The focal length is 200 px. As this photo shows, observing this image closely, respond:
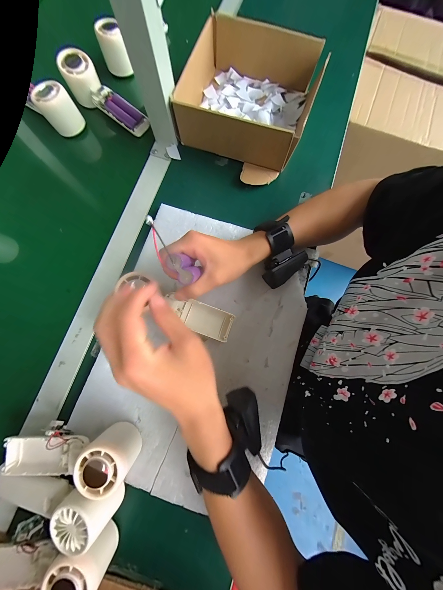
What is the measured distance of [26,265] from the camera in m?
0.400

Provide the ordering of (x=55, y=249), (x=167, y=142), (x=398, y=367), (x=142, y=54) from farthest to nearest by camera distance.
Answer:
(x=55, y=249) → (x=167, y=142) → (x=142, y=54) → (x=398, y=367)

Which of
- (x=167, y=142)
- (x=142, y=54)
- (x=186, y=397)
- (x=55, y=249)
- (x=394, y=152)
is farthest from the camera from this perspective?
(x=394, y=152)

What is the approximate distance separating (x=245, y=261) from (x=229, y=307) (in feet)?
0.289

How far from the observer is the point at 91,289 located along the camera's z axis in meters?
0.319

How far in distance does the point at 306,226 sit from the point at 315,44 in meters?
0.324

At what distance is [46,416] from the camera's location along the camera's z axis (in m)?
0.283

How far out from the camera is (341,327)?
25.8cm

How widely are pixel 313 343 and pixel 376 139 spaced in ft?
1.753

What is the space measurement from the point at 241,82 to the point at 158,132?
206 mm

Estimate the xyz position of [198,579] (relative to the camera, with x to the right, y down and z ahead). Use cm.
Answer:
(-3.0, 37.7, 26.1)

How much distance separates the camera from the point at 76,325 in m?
0.309

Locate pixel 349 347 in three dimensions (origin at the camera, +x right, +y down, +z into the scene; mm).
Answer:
(165, 68, 253)

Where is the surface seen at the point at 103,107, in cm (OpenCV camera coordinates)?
(-21.9, -34.9, 36.5)

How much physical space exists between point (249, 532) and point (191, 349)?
0.182 metres

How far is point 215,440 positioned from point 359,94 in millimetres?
1014

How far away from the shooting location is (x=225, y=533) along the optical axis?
0.613 feet

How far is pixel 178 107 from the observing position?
0.306 meters

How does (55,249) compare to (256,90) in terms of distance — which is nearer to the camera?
(256,90)

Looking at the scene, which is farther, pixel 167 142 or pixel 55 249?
pixel 55 249

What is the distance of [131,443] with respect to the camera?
25.2 cm

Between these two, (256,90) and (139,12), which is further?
(256,90)

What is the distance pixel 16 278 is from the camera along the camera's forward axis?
0.388 metres
